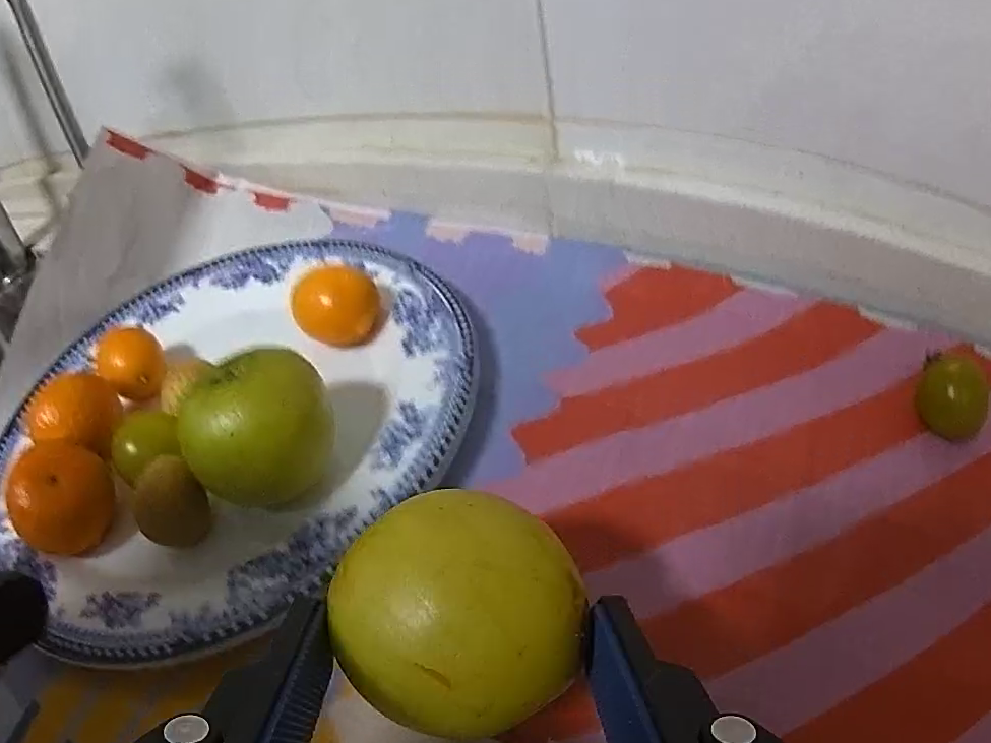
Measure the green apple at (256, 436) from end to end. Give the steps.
Real size ~ 4.9 cm
Endpoints: (230, 355), (280, 509)
Apparent size = sqrt((280 - 230)**2 + (509 - 355)**2) = 162 px
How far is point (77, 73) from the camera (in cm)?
35.4
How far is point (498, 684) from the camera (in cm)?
10.0
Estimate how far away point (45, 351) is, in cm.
27.7
